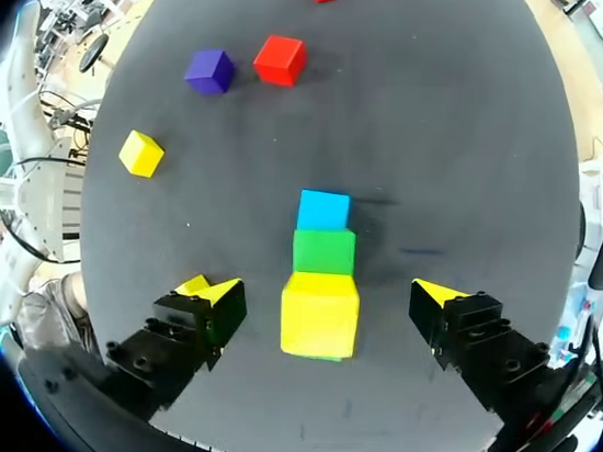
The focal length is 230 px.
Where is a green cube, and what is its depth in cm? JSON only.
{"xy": [320, 250], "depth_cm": 11.3}
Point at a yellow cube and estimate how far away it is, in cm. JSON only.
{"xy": [139, 155], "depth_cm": 14.4}
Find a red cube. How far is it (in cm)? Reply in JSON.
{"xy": [279, 64], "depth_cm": 14.9}
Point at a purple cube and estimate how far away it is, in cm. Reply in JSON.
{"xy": [211, 71], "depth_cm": 14.7}
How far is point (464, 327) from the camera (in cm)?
6.1
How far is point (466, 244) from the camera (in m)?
0.169
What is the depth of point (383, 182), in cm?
17.2
